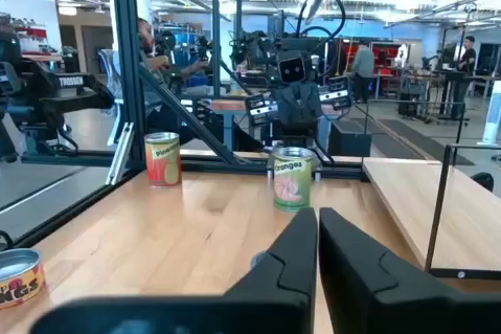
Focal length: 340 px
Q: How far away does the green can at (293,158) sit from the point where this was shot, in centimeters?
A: 57.5
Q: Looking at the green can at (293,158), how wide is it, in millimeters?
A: 64
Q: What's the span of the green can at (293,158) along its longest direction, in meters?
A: 0.111
